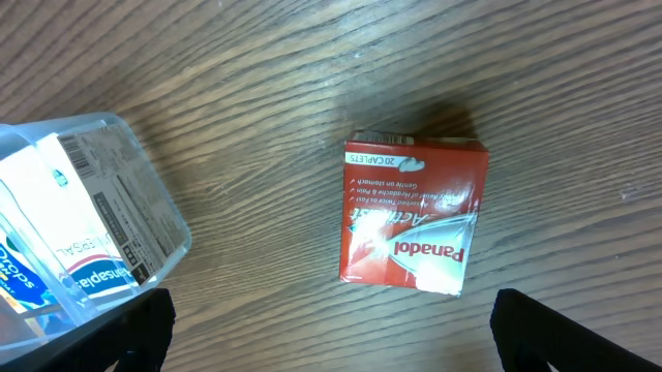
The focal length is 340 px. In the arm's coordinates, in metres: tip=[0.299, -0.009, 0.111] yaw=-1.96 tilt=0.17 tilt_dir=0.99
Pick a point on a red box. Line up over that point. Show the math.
Red box: pixel (415, 177)
Going straight down, the gripper lands at: (354, 198)
Gap right in the picture: about 0.027 m
Gap up in the picture: about 0.012 m
Picture right, in the arm's axes = (cos(yaw), sin(yaw)) = (cos(-1.96), sin(-1.96)) = (-0.379, -0.925)
Picture up, in the arm's axes = (-sin(yaw), cos(yaw)) = (0.925, -0.379)
Move = gap right * picture right + gap up * picture up = 0.027 * (-0.379, -0.925) + 0.012 * (0.925, -0.379) = (0.001, -0.030) m
Target = tip + move = (0.299, -0.009) + (0.001, -0.030) = (0.300, -0.039) m
Distance to move = sqrt(0.001^2 + (-0.030)^2) = 0.030 m
Lined up to begin with (within 0.02 m)? 0.030 >= 0.02, so no
